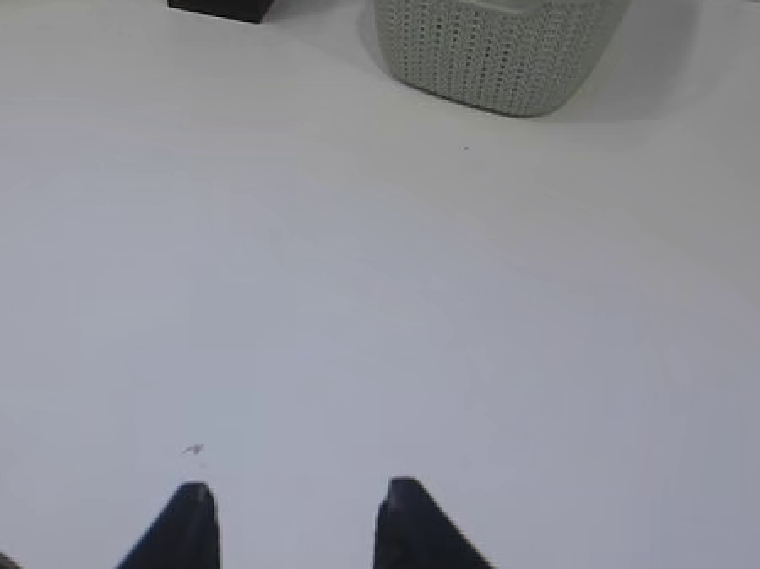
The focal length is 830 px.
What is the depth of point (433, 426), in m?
0.384
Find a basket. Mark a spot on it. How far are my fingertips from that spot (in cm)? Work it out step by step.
Where the fingertips would meet: at (292, 503), depth ≈ 12.1 cm
Basket: at (502, 34), depth ≈ 47.6 cm
Ahead = object depth - fingertip depth = 47.6 - 12.1 = 35.5 cm
Right of the fingertips ≈ 11.7 cm
Down from the fingertips ≈ -19.4 cm
Distance = √(ahead² + right² + down²) = √(35.5² + 11.7² + (-19.4)²) = 42.1 cm
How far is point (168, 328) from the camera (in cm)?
41.9
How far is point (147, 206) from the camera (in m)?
0.475
